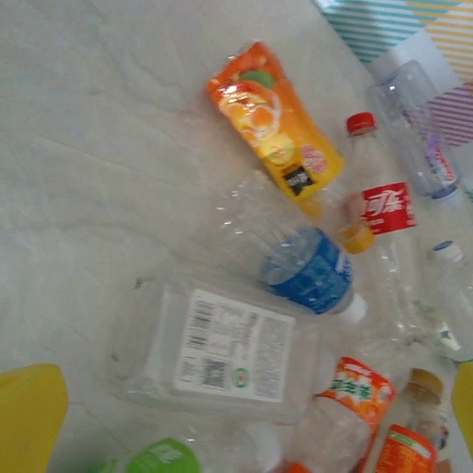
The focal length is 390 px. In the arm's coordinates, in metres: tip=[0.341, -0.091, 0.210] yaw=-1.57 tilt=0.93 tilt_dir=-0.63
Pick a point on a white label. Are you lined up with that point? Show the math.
White label: pixel (236, 342)
Spot straight below the gripper: (66, 356)
Error right in the picture ≈ 0.091 m
Error up in the picture ≈ 0.008 m
Picture right, in the arm's axes = (cos(yaw), sin(yaw)) = (cos(-1.57), sin(-1.57)) = (0.001, -1.000)
Picture up, in the arm's axes = (-sin(yaw), cos(yaw)) = (1.000, 0.001)
Move = error right * picture right + error up * picture up = 0.091 * (0.001, -1.000) + 0.008 * (1.000, 0.001) = (0.008, -0.091) m
Target = tip + move = (0.341, -0.091) + (0.008, -0.091) = (0.349, -0.182) m
Length of the move = sqrt(0.008^2 + (-0.091)^2) = 0.091 m
Lined up (within 0.02 m)? 0.091 >= 0.02, so no
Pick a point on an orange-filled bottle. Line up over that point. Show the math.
Orange-filled bottle: pixel (253, 93)
Spot straight below the gripper: (66, 356)
Error right in the picture ≈ 0.099 m
Error up in the picture ≈ 0.194 m
Picture right, in the arm's axes = (cos(yaw), sin(yaw)) = (cos(-1.57), sin(-1.57)) = (0.001, -1.000)
Picture up, in the arm's axes = (-sin(yaw), cos(yaw)) = (1.000, 0.001)
Move = error right * picture right + error up * picture up = 0.099 * (0.001, -1.000) + 0.194 * (1.000, 0.001) = (0.194, -0.099) m
Target = tip + move = (0.341, -0.091) + (0.194, -0.099) = (0.535, -0.190) m
Length of the move = sqrt(0.194^2 + (-0.099)^2) = 0.218 m
Lined up before the move (within 0.02 m)? 0.218 >= 0.02, so no
